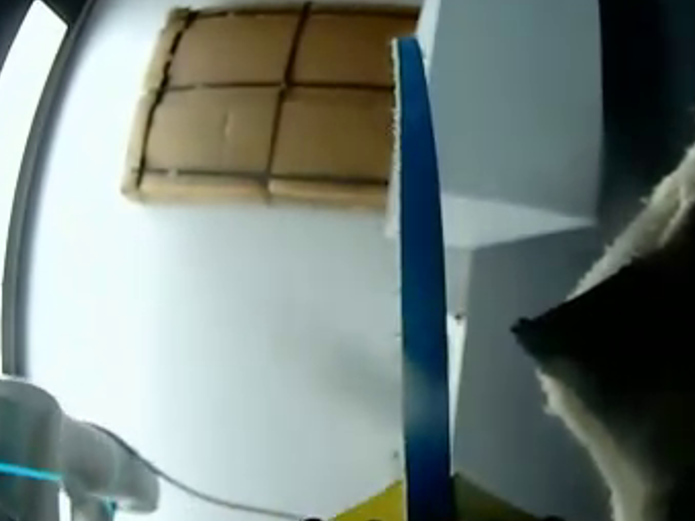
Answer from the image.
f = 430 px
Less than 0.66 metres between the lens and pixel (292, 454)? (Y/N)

N

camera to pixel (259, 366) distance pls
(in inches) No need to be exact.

60

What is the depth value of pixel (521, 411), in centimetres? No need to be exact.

38

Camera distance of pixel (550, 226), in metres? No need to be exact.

0.35

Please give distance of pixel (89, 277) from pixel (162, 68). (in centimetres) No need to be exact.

88

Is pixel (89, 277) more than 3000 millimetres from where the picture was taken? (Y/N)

N

